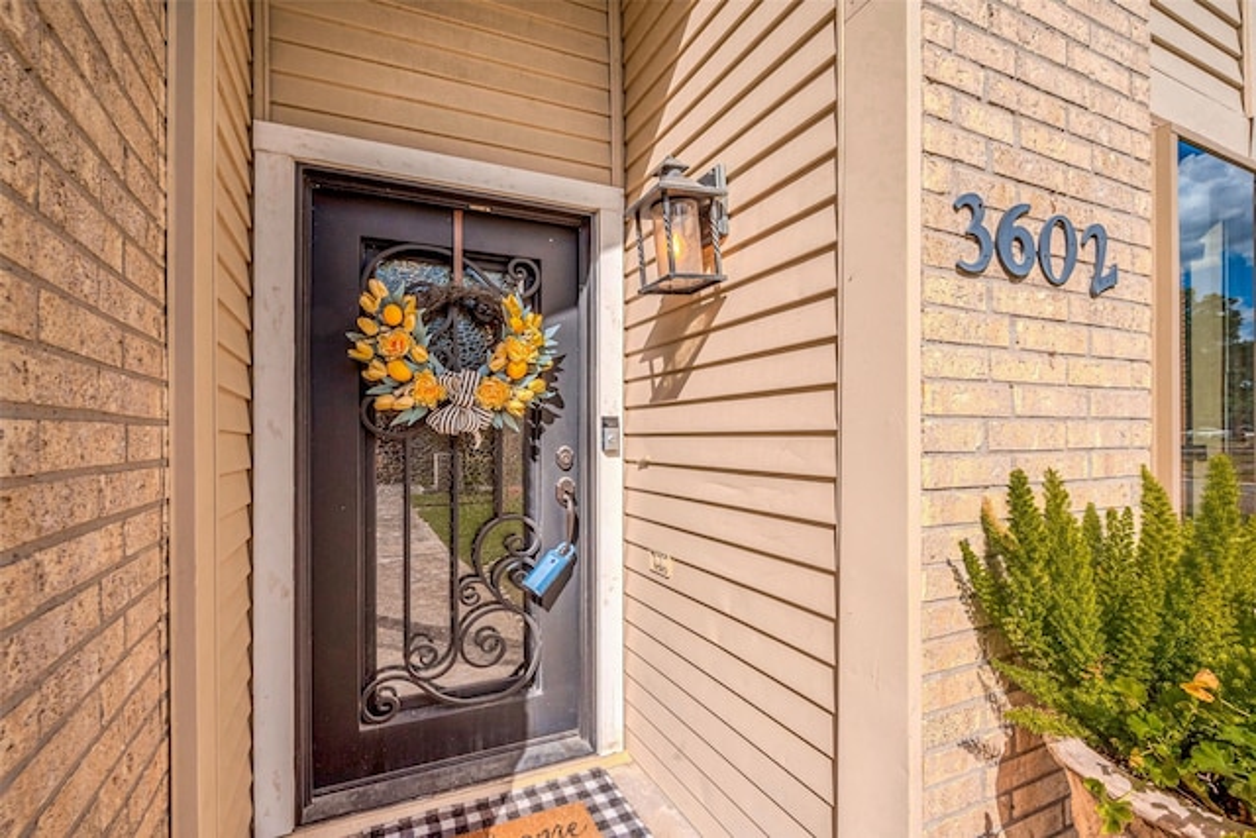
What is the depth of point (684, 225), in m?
1.64
